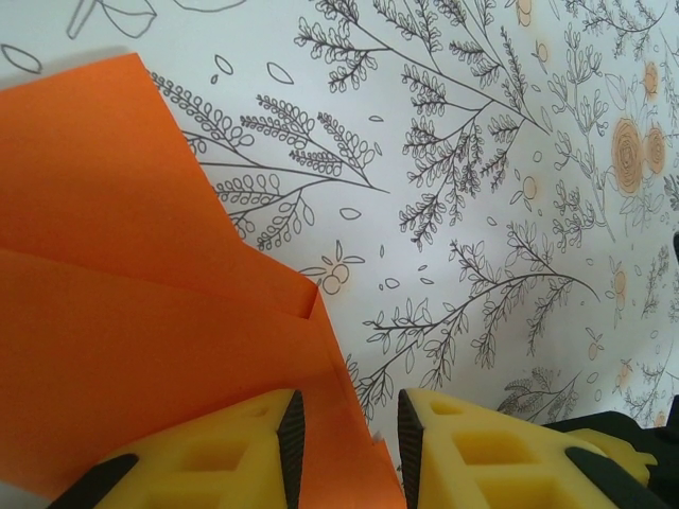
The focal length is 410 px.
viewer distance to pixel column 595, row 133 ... 7.5 inches
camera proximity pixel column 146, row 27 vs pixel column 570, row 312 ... pixel column 146, row 27
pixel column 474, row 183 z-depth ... 5.4 inches
